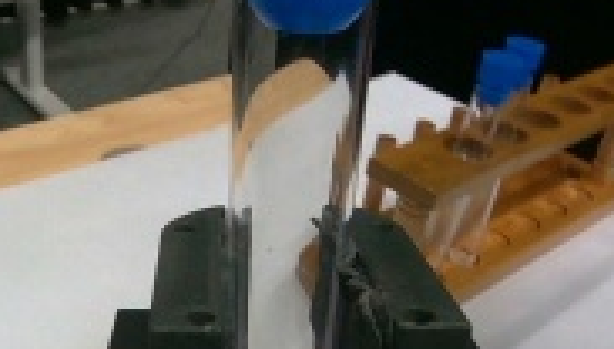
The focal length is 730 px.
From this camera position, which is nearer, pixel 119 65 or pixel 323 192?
pixel 323 192

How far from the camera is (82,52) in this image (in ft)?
7.123

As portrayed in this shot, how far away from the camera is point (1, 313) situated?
0.311 meters

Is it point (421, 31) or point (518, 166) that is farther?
point (421, 31)

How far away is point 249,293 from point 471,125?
0.917 ft

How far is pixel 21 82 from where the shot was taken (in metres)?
1.842

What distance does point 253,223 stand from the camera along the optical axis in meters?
0.078

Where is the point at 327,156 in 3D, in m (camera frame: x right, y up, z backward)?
(0.002, 0.002, -0.078)

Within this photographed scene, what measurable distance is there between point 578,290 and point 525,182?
0.090 meters

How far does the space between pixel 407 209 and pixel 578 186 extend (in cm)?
20.2

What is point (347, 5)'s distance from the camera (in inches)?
2.84

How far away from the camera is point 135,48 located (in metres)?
2.250

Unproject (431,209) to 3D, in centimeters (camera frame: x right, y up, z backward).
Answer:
(4.8, -1.5, -29.9)

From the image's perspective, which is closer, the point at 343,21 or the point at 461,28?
the point at 343,21

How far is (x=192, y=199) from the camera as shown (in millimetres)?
419

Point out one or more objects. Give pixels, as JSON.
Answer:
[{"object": "wooden rack", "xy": [538, 159]}, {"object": "clear glass tube", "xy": [286, 330]}]

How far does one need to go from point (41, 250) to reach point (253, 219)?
1.008ft

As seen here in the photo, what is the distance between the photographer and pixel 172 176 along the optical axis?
1.434 ft
